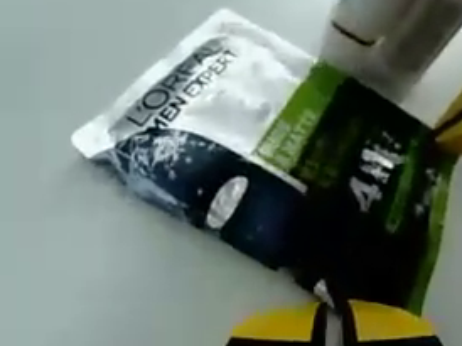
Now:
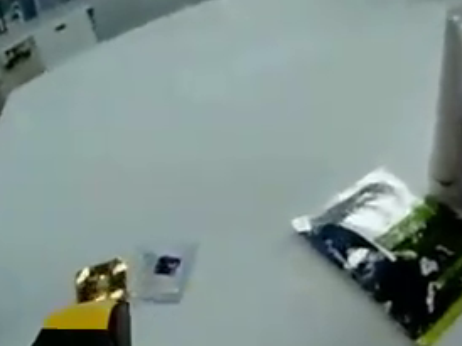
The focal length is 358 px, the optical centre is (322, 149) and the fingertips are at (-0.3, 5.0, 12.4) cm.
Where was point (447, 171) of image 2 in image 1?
[378, 21]
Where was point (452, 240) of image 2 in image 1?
[380, 138]
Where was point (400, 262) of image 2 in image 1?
[317, 193]
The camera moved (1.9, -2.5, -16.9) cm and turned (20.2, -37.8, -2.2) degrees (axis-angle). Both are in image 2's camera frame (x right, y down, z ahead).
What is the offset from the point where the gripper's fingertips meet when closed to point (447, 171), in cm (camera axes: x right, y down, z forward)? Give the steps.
Match in image 1: (378, 21)
Lens distortion: small
With the camera's turn undone = (378, 21) rotated by (-20.2, 37.8, 2.2) degrees = (690, 142)
Parallax in x = 690 - 447 = 243 px
Pixels from centre = 690 - 322 = 368 px
Depth = (focal length · move right - pixels from centre · move ahead) / parallax = (358 · 1.9 - 368 · (-16.9)) / 243 = (680.2 - (-6219.2)) / 243 = 6899.4 / 243 = 28.4 cm
Right of the camera ≈ 10.4 cm
Down from the camera ≈ 1.8 cm
From the fingertips = (right, down, depth) - fingertips = (10.4, 1.8, 28.4) - (-0.3, 5.0, 12.4) = (10.7, -3.2, 16.0) cm
Between the fingers? no
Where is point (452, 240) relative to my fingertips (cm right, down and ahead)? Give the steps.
Match in image 1: (380, 138)
Lens distortion: large, but it mostly cancels out here
With the camera's turn undone = (380, 138) rotated by (-20.2, 37.8, 2.2) degrees = (725, 311)
Parallax in x = 725 - 452 = 273 px
Pixels from centre = 725 - 322 = 403 px
Depth = (focal length · move right - pixels from centre · move ahead) / parallax = (358 · 1.9 - 403 · (-16.9)) / 273 = (680.2 - (-6810.7)) / 273 = 7490.9 / 273 = 27.4 cm
Right of the camera ≈ 10.7 cm
Down from the camera ≈ 7.5 cm
From the fingertips = (right, down, depth) - fingertips = (10.7, 7.5, 27.4) - (-0.3, 5.0, 12.4) = (11.0, 2.5, 15.0) cm
Between the fingers? no
